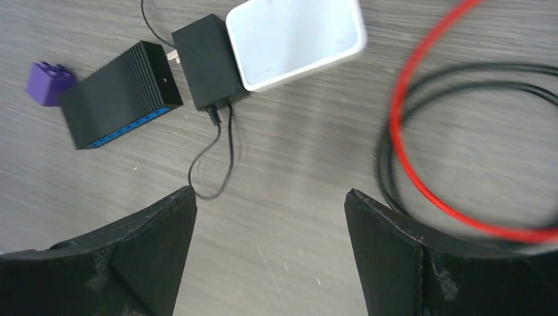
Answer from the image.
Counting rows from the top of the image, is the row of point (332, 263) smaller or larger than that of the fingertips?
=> larger
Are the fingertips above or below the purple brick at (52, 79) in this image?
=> below
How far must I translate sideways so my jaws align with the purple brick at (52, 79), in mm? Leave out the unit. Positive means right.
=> -243
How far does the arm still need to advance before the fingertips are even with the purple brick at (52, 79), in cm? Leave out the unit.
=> 18.9
